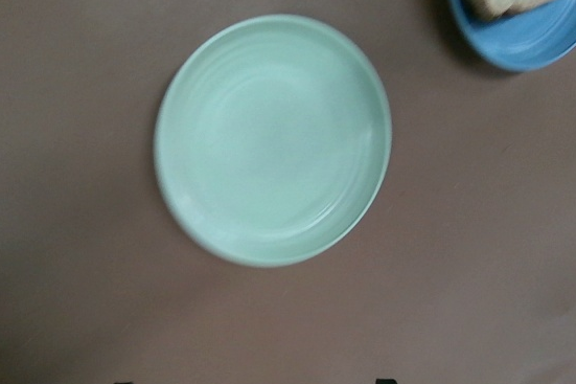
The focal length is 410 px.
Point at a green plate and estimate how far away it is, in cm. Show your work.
Location: (273, 138)
Edge pixels: (184, 229), (361, 52)
Apparent span = √((361 − 184)² + (229 − 52)²) = 250 px
True span ≈ 20.8 cm
Distance = focal length × true span ÷ apparent span = 410 × 20.8 ÷ 250 = 34.1 cm
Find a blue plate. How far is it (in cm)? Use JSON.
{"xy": [542, 34], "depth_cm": 39.5}
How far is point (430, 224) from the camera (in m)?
0.443
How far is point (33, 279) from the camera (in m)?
0.327
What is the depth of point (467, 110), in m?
0.410
